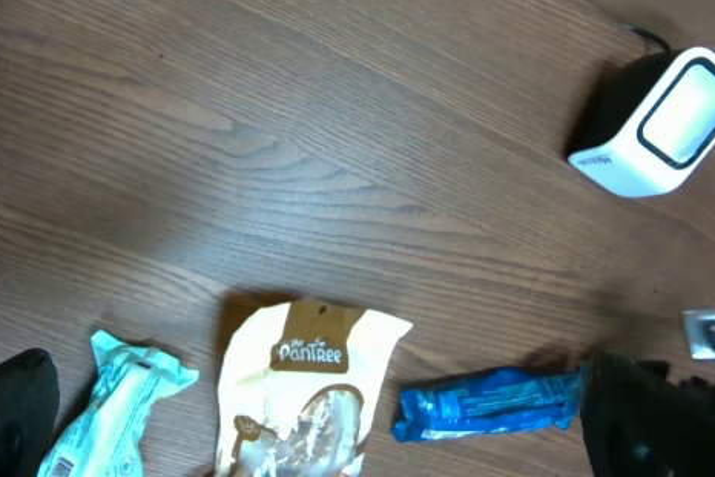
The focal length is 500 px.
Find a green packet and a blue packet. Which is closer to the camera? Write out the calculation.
Green packet: pixel (144, 376), depth ≈ 34.3 cm
Blue packet: pixel (510, 401), depth ≈ 44.5 cm
Comparison: 34.3 < 44.5
Answer: green packet
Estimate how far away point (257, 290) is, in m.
0.41
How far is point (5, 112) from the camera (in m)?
0.35
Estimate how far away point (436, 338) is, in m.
0.46
